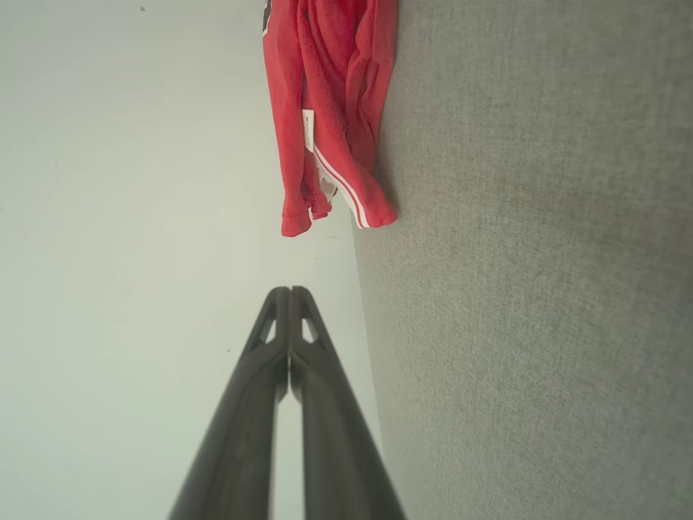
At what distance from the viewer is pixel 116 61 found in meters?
0.405

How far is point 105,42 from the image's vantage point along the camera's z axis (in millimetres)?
394

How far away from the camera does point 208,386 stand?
655 mm

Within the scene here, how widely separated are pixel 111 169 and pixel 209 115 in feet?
0.519

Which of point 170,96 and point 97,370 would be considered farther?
point 97,370

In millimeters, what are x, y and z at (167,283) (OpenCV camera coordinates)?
(-293, 39, 551)

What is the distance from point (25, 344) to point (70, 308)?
10.7cm

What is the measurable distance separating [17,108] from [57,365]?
0.423 meters

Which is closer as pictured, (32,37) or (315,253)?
(32,37)

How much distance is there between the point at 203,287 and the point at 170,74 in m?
0.321

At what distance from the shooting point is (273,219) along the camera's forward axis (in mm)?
550

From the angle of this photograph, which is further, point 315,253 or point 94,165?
point 315,253

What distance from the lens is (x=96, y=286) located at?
0.522 metres

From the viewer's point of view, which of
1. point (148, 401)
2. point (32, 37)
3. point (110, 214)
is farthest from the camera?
point (148, 401)

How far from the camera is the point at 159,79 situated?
1.403 feet

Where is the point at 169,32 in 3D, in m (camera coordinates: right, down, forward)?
(-0.218, -0.283, 0.409)

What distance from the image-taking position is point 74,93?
1.336 ft

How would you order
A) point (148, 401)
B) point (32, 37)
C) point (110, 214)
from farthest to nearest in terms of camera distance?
point (148, 401)
point (110, 214)
point (32, 37)

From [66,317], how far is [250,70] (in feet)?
1.610

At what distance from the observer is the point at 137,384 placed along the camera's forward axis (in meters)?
0.617

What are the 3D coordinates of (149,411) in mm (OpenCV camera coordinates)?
(-377, 292, 636)

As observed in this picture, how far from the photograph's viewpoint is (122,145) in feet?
1.470
